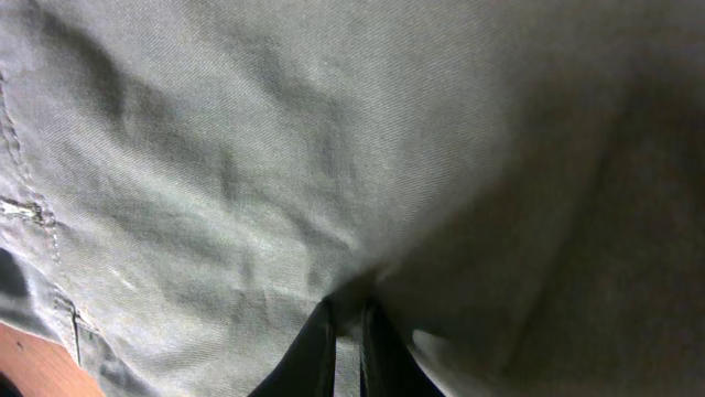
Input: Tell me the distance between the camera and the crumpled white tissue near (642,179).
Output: I don't see any crumpled white tissue in this image.
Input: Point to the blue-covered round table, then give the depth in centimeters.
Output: I don't see any blue-covered round table in this image.
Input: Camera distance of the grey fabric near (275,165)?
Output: 8.8 cm
